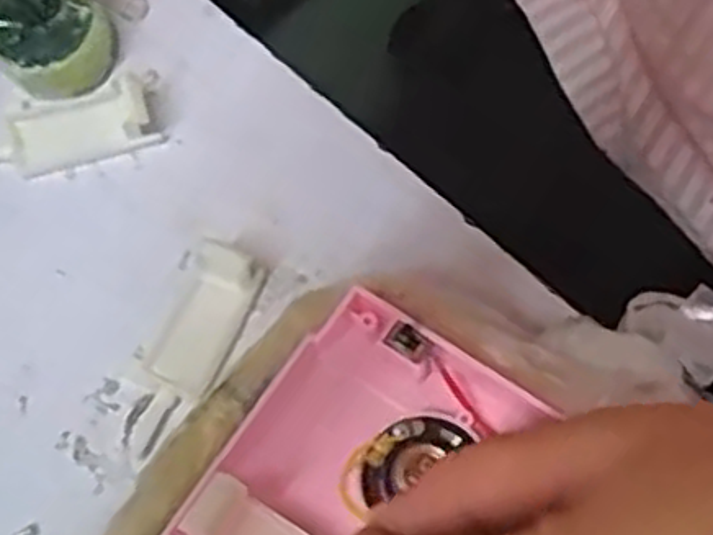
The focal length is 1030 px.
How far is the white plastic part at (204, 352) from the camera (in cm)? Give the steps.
Edges: (240, 249), (132, 462)
True span: about 6.3 cm
Apparent span = sqrt((240 - 132)^2 + (462 - 249)^2) = 239 px
Distance from the camera = focal length * true span / apparent span = 1030 * 6.3 / 239 = 27.2 cm
